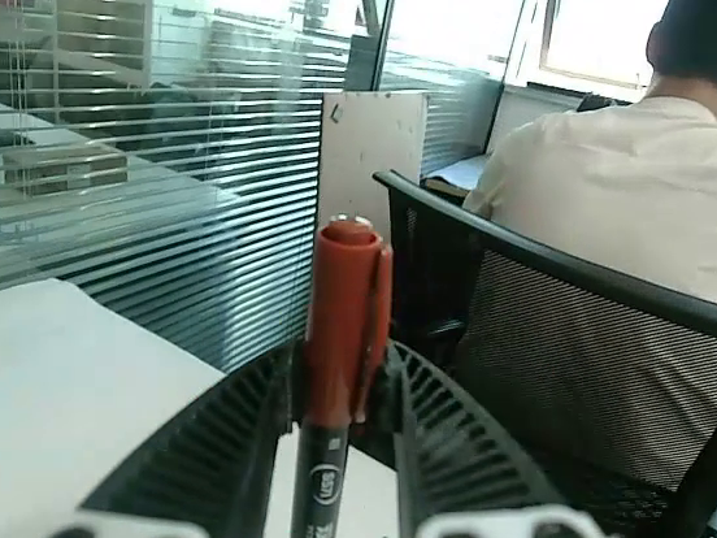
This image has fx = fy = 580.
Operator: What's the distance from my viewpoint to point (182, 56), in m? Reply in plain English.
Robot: The distance between the lens and point (182, 56) is 0.866 m.
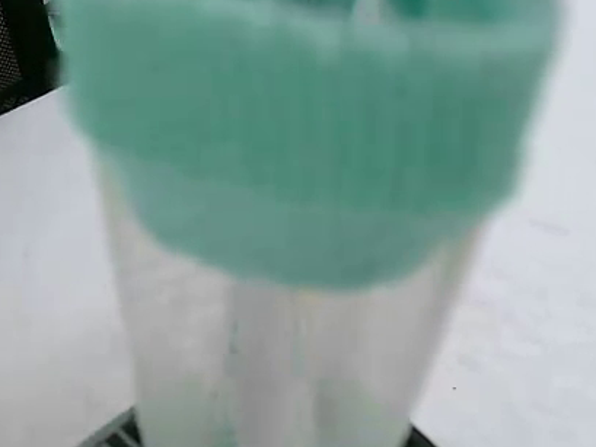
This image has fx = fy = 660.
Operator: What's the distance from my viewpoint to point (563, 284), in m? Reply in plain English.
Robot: The distance between the lens and point (563, 284) is 0.269 m.
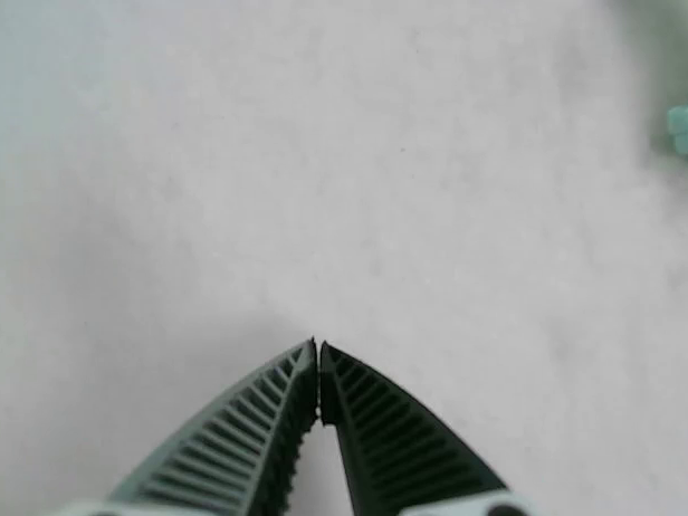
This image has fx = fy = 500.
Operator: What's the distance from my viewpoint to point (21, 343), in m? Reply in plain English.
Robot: The distance between the lens and point (21, 343) is 0.181 m.
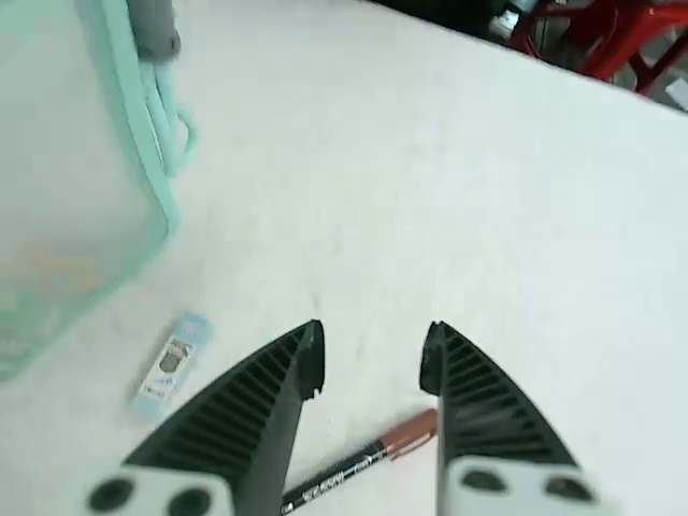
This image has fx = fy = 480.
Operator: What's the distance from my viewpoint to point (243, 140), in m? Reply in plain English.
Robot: The distance between the lens and point (243, 140) is 0.387 m.
